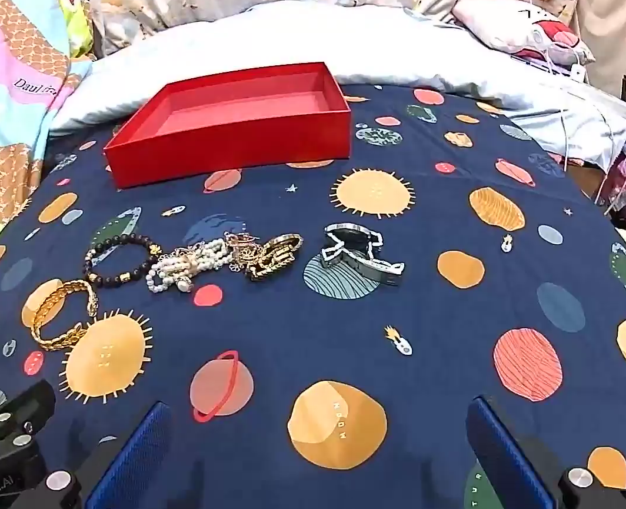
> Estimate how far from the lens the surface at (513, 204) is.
Roughly 29.4 cm.
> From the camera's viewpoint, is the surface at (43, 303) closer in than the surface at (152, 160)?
Yep
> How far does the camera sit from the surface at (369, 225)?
Depth: 27.4 cm.
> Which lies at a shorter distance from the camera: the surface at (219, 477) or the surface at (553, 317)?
It's the surface at (219, 477).
